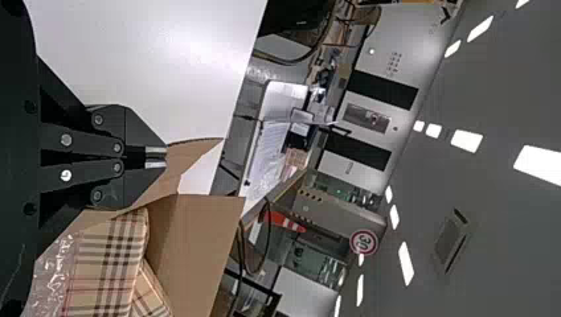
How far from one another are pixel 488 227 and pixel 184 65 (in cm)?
373.1

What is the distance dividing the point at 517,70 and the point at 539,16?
2.690 ft

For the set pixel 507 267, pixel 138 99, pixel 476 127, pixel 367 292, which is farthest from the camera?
pixel 367 292

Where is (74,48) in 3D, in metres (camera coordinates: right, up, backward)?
(-0.174, 0.093, -0.240)

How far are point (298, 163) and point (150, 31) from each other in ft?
4.378

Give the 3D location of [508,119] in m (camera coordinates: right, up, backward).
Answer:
(2.908, 0.486, -3.618)

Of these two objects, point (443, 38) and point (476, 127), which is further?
point (443, 38)

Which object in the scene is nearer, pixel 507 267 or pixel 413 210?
pixel 507 267

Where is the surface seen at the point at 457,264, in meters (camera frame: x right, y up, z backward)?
(2.128, -1.301, -3.427)

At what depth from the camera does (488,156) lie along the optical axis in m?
3.725

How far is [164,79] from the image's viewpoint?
0.349 m

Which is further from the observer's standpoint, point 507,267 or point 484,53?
point 484,53

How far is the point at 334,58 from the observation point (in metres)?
5.009

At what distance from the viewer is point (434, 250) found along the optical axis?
13.466 feet

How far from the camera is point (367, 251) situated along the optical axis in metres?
4.771

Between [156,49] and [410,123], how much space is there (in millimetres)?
10126

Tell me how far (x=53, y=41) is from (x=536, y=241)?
128.04 inches

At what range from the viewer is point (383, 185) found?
9.992 metres

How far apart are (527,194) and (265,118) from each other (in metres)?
2.958

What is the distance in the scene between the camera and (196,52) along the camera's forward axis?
0.384m

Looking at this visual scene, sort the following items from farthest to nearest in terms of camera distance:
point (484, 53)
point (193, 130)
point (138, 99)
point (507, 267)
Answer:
1. point (484, 53)
2. point (507, 267)
3. point (193, 130)
4. point (138, 99)

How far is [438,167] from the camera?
552.7cm

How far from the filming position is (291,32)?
126.2 centimetres
